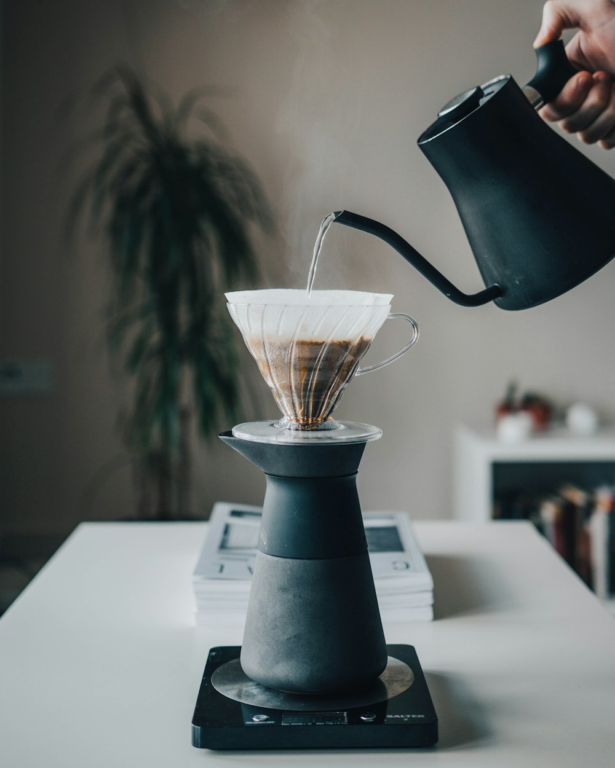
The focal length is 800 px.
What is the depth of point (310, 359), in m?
0.68
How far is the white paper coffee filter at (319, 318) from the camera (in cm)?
66.5
